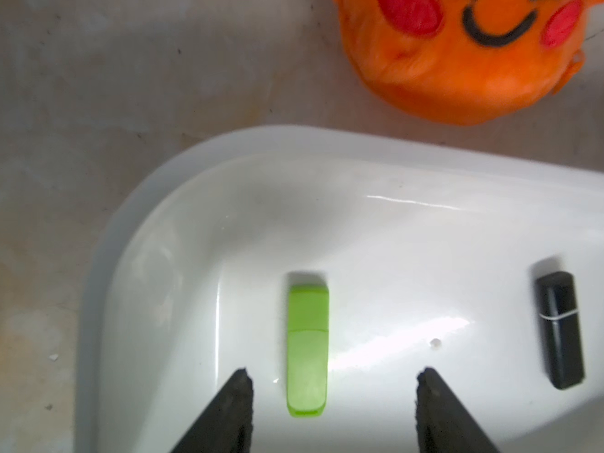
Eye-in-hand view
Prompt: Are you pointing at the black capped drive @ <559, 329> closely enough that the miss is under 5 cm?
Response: nope

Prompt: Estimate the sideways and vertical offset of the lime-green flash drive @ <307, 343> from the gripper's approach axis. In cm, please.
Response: left by 1.7 cm and down by 2.2 cm

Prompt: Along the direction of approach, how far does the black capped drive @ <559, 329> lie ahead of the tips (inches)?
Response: about 1.7 in

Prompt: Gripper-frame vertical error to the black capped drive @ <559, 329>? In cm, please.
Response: down by 2.6 cm

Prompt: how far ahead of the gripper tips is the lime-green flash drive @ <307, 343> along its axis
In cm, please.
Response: about 3.2 cm

